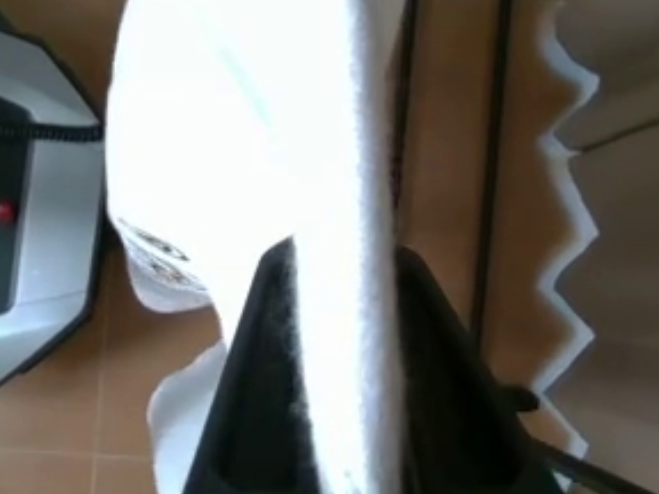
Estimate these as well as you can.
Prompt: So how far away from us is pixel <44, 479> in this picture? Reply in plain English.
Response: Pixel <44, 479> lies at roughly 1140mm from the camera.

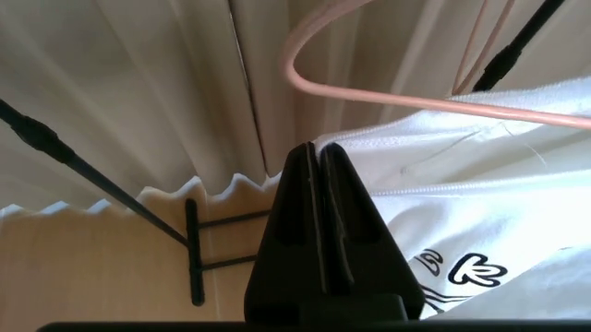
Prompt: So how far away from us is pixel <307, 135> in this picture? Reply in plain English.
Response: Pixel <307, 135> lies at roughly 1061mm from the camera.

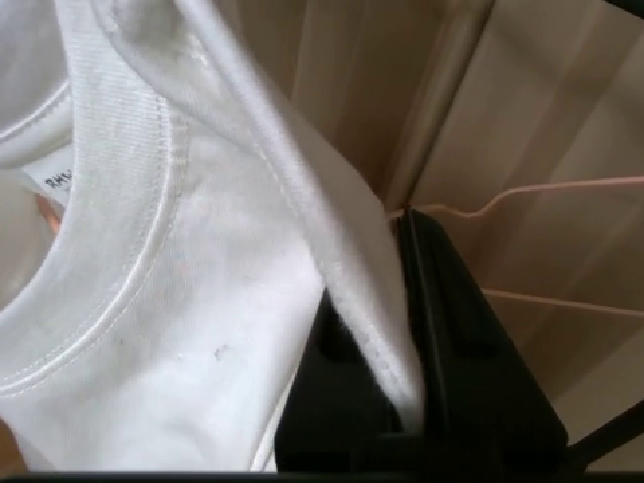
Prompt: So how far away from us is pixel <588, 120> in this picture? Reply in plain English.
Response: Pixel <588, 120> lies at roughly 477mm from the camera.

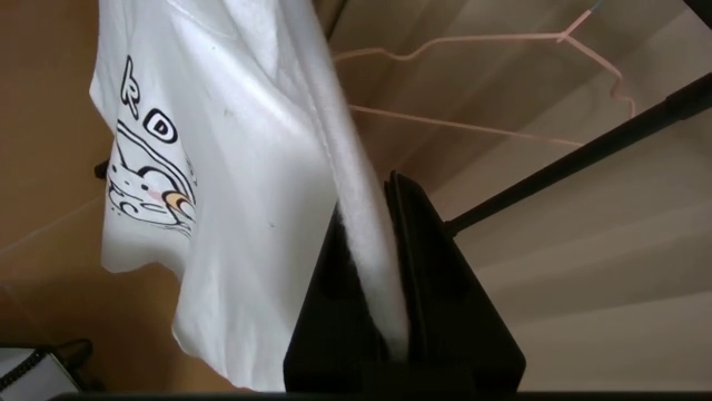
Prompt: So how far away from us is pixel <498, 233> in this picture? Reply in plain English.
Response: Pixel <498, 233> lies at roughly 767mm from the camera.

